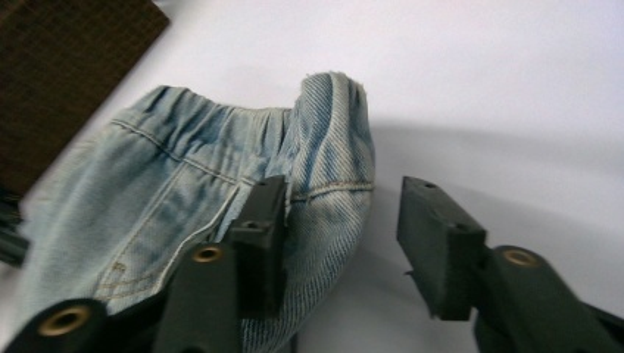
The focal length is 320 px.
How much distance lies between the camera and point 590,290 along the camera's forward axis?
0.110 m

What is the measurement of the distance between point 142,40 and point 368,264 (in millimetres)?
433

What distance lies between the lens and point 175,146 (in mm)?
195

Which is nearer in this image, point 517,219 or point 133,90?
point 517,219

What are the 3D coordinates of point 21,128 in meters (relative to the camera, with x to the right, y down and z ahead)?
(-0.327, -0.054, 0.358)

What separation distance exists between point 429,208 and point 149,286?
0.475 feet

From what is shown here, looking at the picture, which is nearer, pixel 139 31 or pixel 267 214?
pixel 267 214

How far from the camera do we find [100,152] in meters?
0.183

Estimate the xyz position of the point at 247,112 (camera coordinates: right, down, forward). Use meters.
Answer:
(-0.038, -0.039, 0.193)

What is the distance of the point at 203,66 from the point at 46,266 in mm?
235

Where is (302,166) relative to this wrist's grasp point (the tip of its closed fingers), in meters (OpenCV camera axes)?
(-0.012, -0.010, 0.005)

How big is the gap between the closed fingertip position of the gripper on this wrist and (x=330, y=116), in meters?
0.030

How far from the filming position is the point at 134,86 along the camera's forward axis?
39.6 cm

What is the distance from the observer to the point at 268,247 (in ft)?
0.238

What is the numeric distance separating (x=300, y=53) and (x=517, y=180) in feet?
0.620

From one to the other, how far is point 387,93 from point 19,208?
0.986ft

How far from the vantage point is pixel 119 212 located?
7.01 inches

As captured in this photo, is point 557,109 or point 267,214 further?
point 557,109

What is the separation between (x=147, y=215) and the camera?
0.178 meters

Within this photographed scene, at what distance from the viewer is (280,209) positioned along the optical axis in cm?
9.0

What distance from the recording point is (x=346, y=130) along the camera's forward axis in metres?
0.112

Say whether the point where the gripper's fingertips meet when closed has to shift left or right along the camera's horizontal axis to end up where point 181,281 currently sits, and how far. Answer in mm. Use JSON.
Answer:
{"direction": "left", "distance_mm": 33}

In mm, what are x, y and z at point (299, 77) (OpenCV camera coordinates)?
(-9, -77, 248)

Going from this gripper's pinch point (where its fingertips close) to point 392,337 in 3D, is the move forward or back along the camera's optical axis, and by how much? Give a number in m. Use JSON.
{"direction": "forward", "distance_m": 0.019}

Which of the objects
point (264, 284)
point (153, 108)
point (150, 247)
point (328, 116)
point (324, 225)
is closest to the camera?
point (264, 284)

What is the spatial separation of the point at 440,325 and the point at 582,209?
0.071 m

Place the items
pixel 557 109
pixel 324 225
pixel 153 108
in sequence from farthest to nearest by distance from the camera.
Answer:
pixel 153 108
pixel 557 109
pixel 324 225
